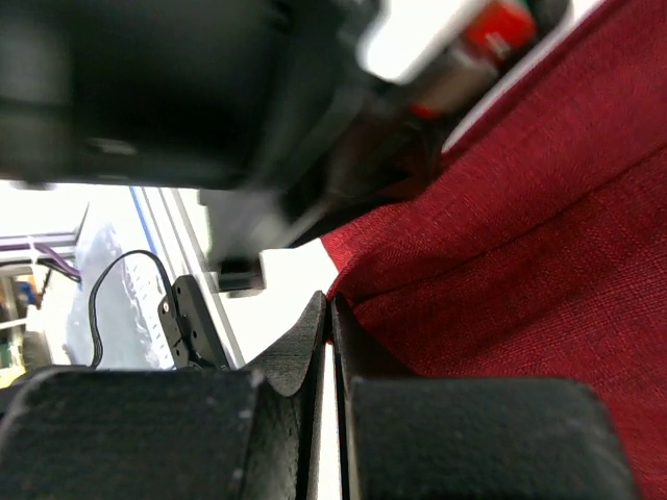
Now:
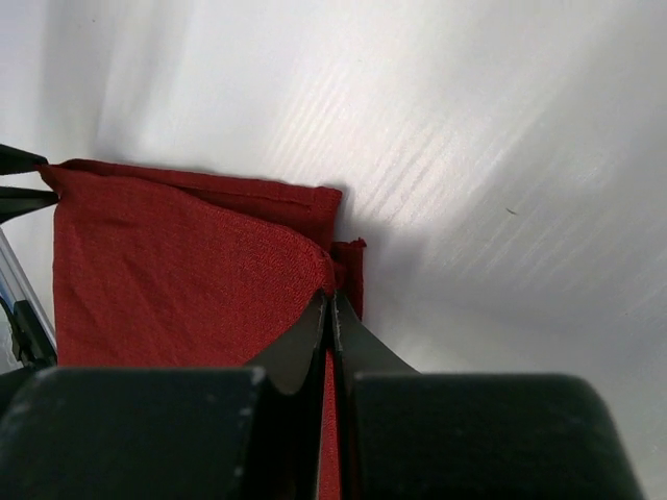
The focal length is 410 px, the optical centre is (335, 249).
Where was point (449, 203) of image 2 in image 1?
out of view
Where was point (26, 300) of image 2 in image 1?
[191, 275]
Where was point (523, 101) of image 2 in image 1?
out of view
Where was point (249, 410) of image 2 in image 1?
on the gripper
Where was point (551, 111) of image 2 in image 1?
out of view
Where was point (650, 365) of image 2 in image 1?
out of view
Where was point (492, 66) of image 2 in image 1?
out of view
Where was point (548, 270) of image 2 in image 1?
out of view
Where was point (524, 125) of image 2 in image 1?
out of view
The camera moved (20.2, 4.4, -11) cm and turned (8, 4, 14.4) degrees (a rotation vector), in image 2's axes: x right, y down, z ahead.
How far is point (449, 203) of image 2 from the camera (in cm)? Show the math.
In image 1: out of view, so can't triangulate
Depth ≈ 13.0 cm
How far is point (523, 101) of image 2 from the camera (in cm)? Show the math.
In image 1: out of view, so can't triangulate
Depth ≈ 11.2 cm
